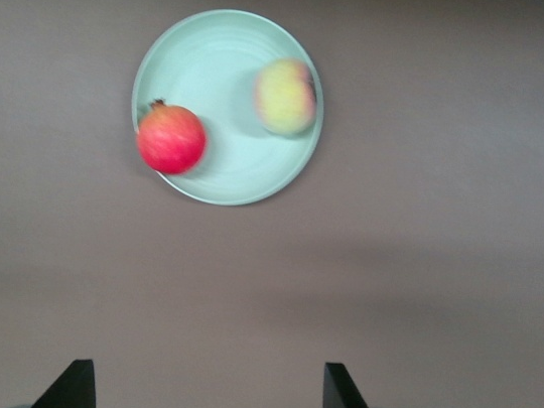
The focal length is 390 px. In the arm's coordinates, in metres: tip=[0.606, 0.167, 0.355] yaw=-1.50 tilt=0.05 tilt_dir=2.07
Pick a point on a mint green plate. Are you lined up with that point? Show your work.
Mint green plate: at (200, 66)
Where the gripper would land: (240, 237)
Offset right in the picture ~ -0.046 m
Offset up in the picture ~ 0.215 m
Picture right, in the arm's axes = (cos(yaw), sin(yaw)) = (cos(-1.50), sin(-1.50)) = (0.071, -0.997)
Picture up, in the arm's axes = (-sin(yaw), cos(yaw)) = (0.997, 0.071)
Move = offset right * picture right + offset up * picture up = -0.046 * (0.071, -0.997) + 0.215 * (0.997, 0.071) = (0.211, 0.061) m
Target = tip + move = (0.606, 0.167) + (0.211, 0.061) = (0.817, 0.228) m
Length of the move = sqrt(0.211**2 + 0.061**2) = 0.220 m
Lined up (within 0.02 m)? 0.220 >= 0.02, so no
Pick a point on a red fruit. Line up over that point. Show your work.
Red fruit: at (171, 137)
Where the gripper would land: (240, 237)
Offset right in the picture ~ -0.070 m
Offset up in the picture ~ 0.123 m
Picture right, in the arm's axes = (cos(yaw), sin(yaw)) = (cos(-1.50), sin(-1.50)) = (0.071, -0.997)
Picture up, in the arm's axes = (-sin(yaw), cos(yaw)) = (0.997, 0.071)
Move = offset right * picture right + offset up * picture up = -0.070 * (0.071, -0.997) + 0.123 * (0.997, 0.071) = (0.118, 0.079) m
Target = tip + move = (0.606, 0.167) + (0.118, 0.079) = (0.724, 0.246) m
Length of the move = sqrt(0.118**2 + 0.079**2) = 0.142 m
Lined up before moving (within 0.02 m)? 0.142 >= 0.02, so no
